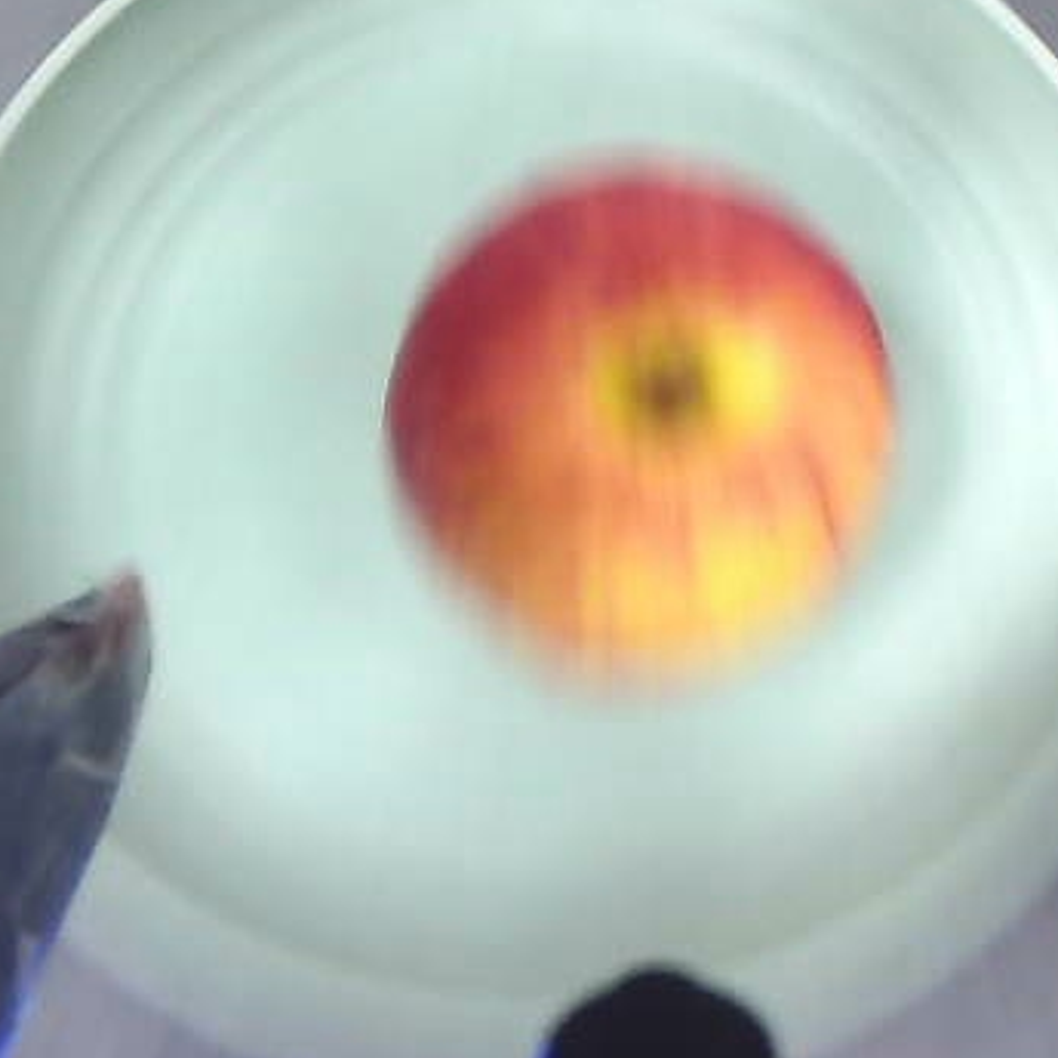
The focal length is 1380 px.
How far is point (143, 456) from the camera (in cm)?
23.7
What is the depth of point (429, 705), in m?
0.224
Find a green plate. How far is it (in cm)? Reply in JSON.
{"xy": [389, 844], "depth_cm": 21.6}
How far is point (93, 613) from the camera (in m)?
0.119
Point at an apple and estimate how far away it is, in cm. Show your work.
Location: (644, 392)
Endpoints: (474, 243), (826, 595)
Apparent size = √((826 - 474)² + (595 - 243)²) = 498 px
True size ≈ 6.3 cm
Depth = focal length × true size / apparent size = 1380 × 6.3 / 498 = 17.5 cm
